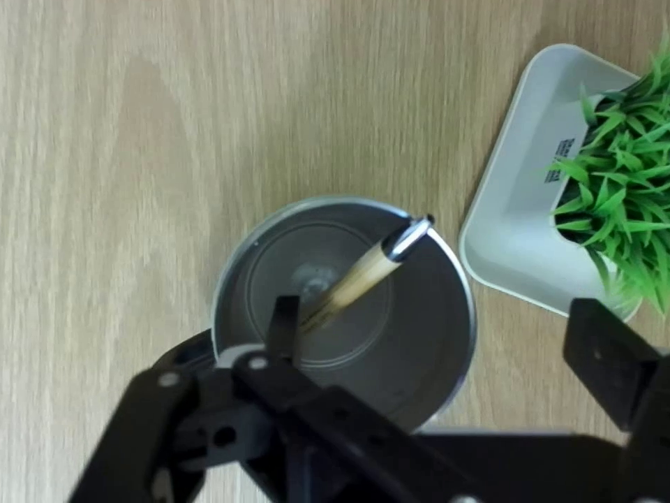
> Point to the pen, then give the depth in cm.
x=361, y=274, 18.1 cm
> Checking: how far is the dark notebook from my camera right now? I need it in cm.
I can't see the dark notebook here.
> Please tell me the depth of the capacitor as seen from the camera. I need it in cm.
I can't find the capacitor in this picture.
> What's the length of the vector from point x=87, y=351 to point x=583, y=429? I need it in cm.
My estimate is 27.6 cm.
